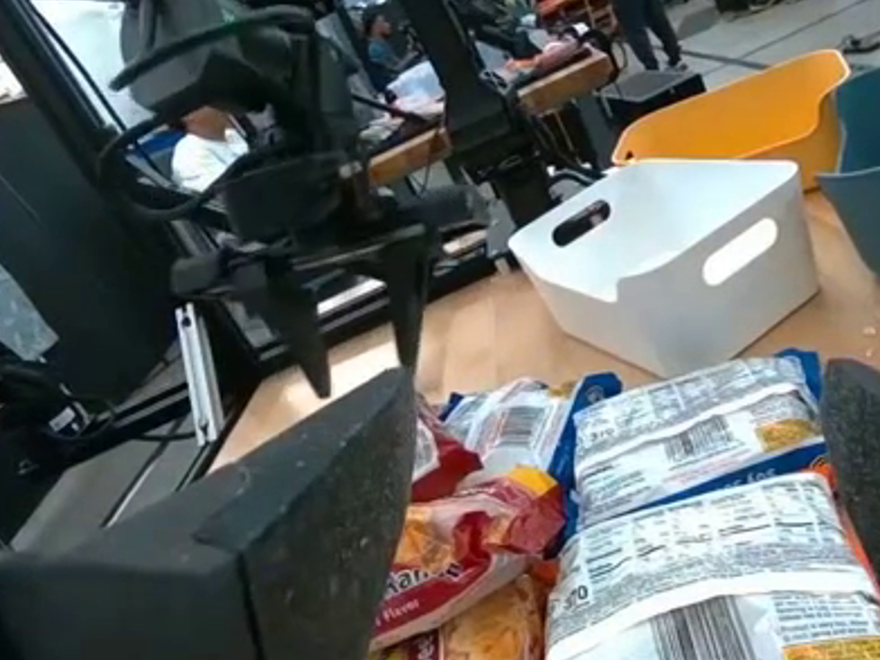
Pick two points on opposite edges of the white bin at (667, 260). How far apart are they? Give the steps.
Actual span ≈ 19.1 cm
Opposite edges: (565, 330), (800, 187)
Span in pixels = √((800 - 565)² + (330 - 187)²) = 275 px
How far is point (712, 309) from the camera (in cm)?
42.6
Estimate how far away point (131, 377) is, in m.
3.191
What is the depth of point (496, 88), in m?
0.691
